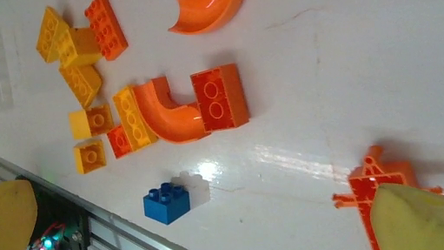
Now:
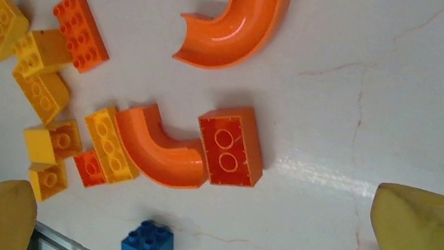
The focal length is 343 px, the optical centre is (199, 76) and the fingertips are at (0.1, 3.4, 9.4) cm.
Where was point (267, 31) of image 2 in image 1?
out of view
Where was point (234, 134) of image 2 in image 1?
[218, 85]
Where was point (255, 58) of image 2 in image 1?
[232, 21]
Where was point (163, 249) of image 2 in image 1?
[179, 203]
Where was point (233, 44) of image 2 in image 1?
[212, 12]
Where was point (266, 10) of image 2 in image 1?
out of view
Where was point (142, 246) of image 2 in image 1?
[159, 199]
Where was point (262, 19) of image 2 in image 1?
out of view
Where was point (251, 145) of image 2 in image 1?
[235, 95]
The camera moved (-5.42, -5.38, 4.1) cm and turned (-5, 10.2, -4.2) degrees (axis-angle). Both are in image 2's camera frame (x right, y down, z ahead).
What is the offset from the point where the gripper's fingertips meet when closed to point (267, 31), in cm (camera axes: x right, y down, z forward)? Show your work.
In image 1: out of view, so can't triangulate
Depth ≈ 20.0 cm
Right of the camera = (x − centre x) × depth / focal length = (267 − 199) × 20.0 / 343 = 4.0 cm
Down from the camera = (y − centre y) × depth / focal length = (31 − 76) × 20.0 / 343 = -2.6 cm
Offset = (right, down, depth) − fingertips = (4.0, -2.6, 20.0) − (0.1, 3.4, 9.4) = (3.9, -6.0, 10.6) cm
Between the fingers? no
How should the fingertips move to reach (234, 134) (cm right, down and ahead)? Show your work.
In image 1: (218, 85)
Lens distortion: small
With the camera's turn undone = (218, 85) rotated by (5, -10.2, 4.2) degrees = (157, 54)
Shift in y = 54 − 134 = -80 px
Pixels from centre = 54 − 76 = -22 px
Depth = (focal length × move down − pixels from centre × move ahead) / shift = (343 × (-5.38) − (-22) × 4.1) / (-80) = (-1845.34 − (-90.2)) / (-80) = -1755.14 / (-80) = 21.9 cm
Right of the camera = (x − centre x) × depth / focal length = (234 − 199) × 21.9 / 343 = 2.2 cm
Down from the camera = (y − centre y) × depth / focal length = (134 − 76) × 21.9 / 343 = 3.7 cm
Offset = (right, down, depth) − fingertips = (2.2, 3.7, 21.9) − (0.1, 3.4, 9.4) = (2.1, 0.3, 12.5) cm
Between the fingers? no
